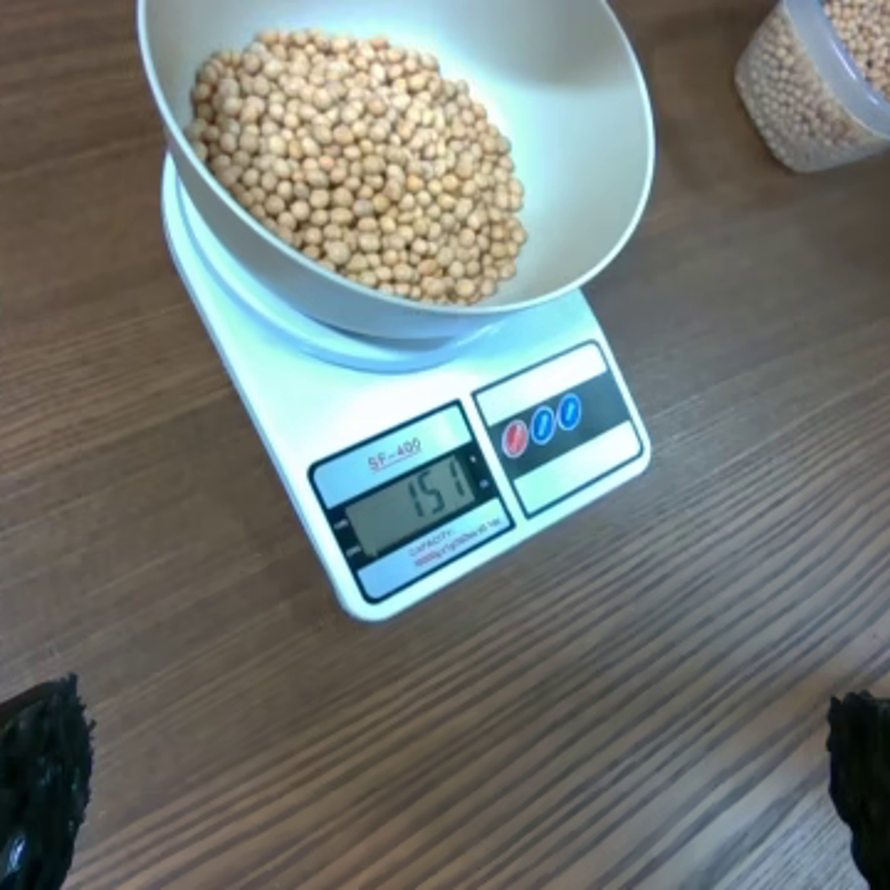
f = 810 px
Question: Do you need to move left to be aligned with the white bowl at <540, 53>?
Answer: no

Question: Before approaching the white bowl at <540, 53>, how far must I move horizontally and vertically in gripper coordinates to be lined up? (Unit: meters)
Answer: right: 0.024 m and up: 0.073 m

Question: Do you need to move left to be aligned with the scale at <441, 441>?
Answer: yes

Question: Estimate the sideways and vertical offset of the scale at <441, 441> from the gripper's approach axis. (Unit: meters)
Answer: left: 0.014 m and down: 0.061 m

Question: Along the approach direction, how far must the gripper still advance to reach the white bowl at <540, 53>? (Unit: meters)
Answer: 0.271 m

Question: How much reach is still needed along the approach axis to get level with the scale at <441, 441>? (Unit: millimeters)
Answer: 206 mm

